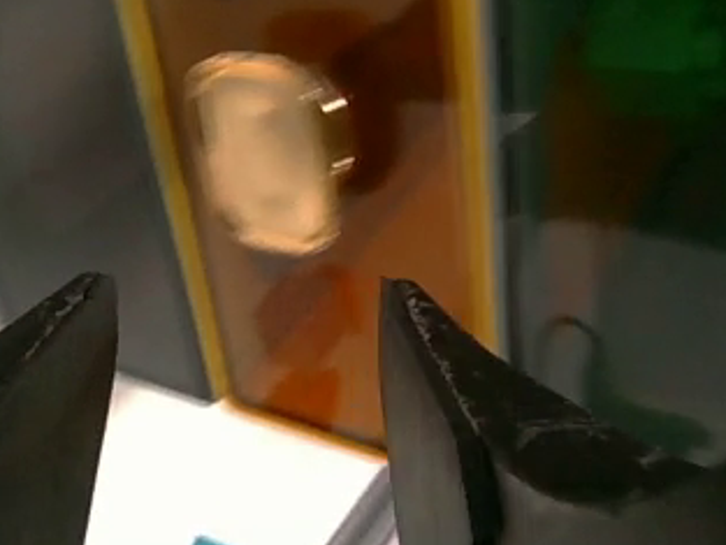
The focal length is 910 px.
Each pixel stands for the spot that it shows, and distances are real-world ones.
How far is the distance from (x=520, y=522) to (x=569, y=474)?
10mm

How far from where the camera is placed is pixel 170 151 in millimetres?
187

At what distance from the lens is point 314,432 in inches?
8.65

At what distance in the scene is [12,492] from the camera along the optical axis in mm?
92

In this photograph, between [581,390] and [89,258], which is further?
[89,258]

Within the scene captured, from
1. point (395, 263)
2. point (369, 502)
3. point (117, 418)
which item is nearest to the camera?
point (395, 263)

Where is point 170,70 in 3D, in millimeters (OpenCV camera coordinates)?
(-38, -40, 176)

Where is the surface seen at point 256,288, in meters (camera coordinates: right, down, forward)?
(-0.024, 0.003, 0.200)

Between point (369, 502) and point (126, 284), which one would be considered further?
point (369, 502)

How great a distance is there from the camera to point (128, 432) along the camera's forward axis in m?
0.332

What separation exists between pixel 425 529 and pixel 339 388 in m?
0.103

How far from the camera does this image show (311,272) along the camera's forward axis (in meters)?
0.189

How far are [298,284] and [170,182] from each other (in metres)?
0.035

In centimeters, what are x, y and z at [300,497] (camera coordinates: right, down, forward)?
(-3.2, 11.1, 46.3)

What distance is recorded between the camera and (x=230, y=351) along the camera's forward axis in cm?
21.7

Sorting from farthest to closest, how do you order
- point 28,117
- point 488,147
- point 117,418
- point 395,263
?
point 117,418 > point 28,117 > point 395,263 > point 488,147

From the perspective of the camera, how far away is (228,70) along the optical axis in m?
0.155

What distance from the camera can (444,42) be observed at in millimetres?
146

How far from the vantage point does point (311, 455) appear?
18.34 inches

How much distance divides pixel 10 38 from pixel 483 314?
0.390ft

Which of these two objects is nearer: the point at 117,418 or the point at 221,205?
the point at 221,205

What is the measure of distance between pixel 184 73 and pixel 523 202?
0.069 metres

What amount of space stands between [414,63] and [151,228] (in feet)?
0.269
